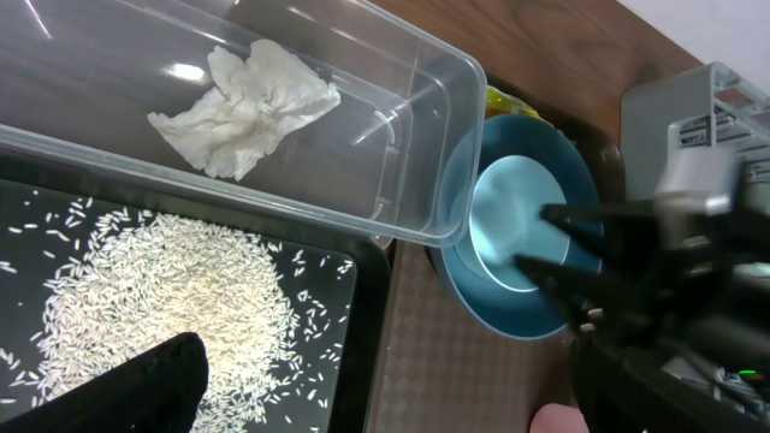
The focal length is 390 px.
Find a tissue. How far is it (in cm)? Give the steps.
Pixel: (271, 96)
Edges: (189, 162), (295, 57)
Size in pixels = √((295 - 189)² + (162 - 57)²) = 149 px
Physical size ≈ 10.2 cm
Depth = focal length × physical size / size in pixels = 390 × 10.2 / 149 = 26.7 cm
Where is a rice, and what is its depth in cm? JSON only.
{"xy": [172, 277], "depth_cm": 25.8}
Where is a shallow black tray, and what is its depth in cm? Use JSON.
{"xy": [116, 190], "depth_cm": 24.6}
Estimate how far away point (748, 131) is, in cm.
55.5
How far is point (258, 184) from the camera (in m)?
0.29
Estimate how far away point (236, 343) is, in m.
0.27
